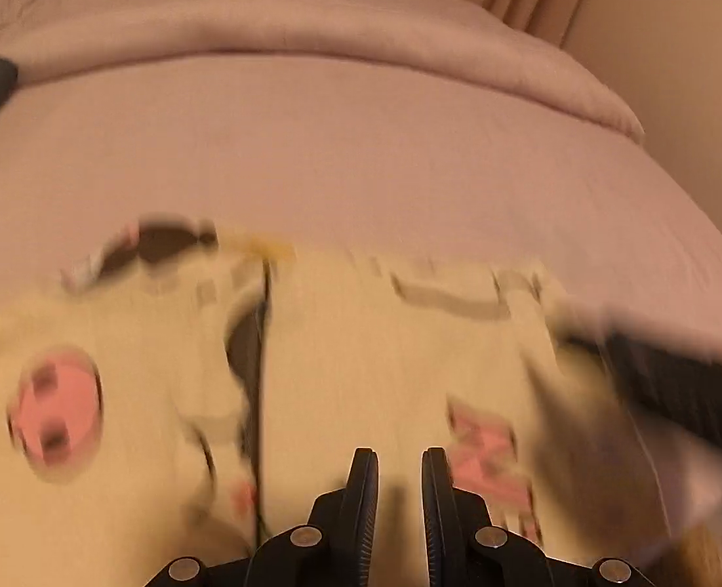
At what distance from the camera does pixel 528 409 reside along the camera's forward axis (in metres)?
0.178

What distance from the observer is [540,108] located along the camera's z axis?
59.6 cm

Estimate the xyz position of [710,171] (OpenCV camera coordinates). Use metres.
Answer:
(0.928, -0.389, 0.772)

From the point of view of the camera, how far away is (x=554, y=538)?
5.40 inches

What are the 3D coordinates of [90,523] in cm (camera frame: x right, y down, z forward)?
(-10.1, 7.5, 10.4)

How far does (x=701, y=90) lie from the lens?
751 millimetres

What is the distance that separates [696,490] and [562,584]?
21.5 centimetres

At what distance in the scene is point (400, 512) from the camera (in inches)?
5.30

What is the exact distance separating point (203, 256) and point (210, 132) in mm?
176

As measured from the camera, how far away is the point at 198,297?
182 mm

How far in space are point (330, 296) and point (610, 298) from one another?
0.687 ft

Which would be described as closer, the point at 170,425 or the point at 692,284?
the point at 170,425

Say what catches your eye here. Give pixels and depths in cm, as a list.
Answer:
- pants (342,379): 16.5 cm

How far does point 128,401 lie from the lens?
0.464 ft

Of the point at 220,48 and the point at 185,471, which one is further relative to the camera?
the point at 220,48

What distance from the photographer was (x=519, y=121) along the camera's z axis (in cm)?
50.1

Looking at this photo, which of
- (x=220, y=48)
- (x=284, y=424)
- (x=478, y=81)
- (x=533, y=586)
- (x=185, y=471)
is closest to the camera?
(x=533, y=586)

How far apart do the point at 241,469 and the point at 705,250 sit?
60.2 cm
